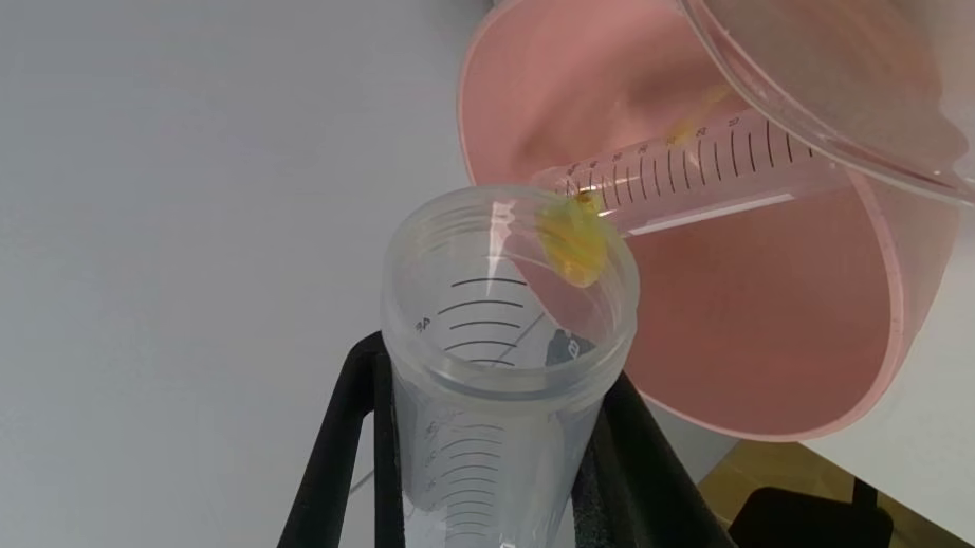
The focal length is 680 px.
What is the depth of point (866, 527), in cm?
105.3
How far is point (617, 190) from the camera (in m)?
0.22
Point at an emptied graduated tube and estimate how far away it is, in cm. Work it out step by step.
Pixel: (729, 167)
Endpoints: (679, 135), (698, 220)
Span in pixels = sqrt((698 - 679)**2 + (220 - 135)**2) = 87 px
Actual span ~ 2.6 cm
Depth = focal length * actual span / span in pixels = 680 * 2.6 / 87 = 20.3 cm
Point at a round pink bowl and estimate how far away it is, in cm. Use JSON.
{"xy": [790, 287], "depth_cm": 23.2}
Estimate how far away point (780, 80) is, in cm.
9.6
